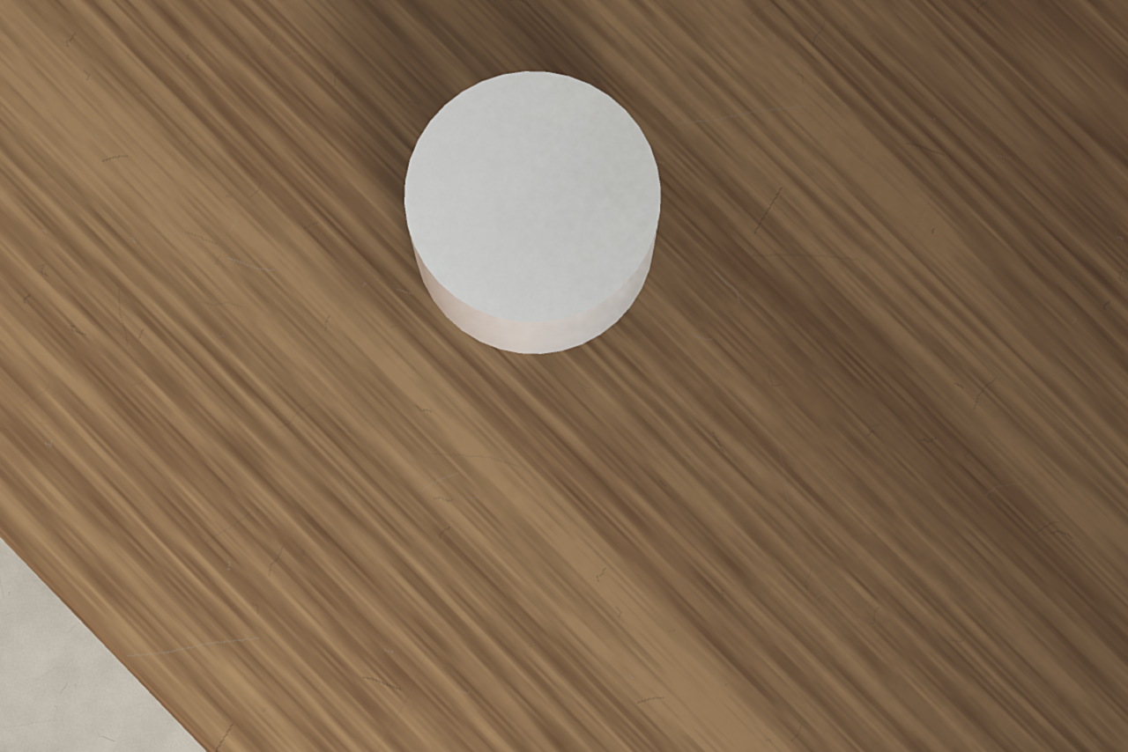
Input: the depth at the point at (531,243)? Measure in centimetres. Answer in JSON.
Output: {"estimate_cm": 60.9}
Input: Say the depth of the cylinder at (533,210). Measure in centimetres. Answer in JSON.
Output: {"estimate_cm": 61.0}
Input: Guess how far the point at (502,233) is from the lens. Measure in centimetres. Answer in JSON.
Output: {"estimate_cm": 60.9}
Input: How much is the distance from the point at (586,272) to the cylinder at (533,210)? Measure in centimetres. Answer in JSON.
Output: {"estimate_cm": 1.7}
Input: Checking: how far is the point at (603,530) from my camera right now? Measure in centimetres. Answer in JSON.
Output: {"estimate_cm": 64.2}
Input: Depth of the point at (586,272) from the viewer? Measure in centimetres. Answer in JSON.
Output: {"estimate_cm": 60.8}
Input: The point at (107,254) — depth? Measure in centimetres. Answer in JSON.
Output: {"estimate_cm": 65.1}
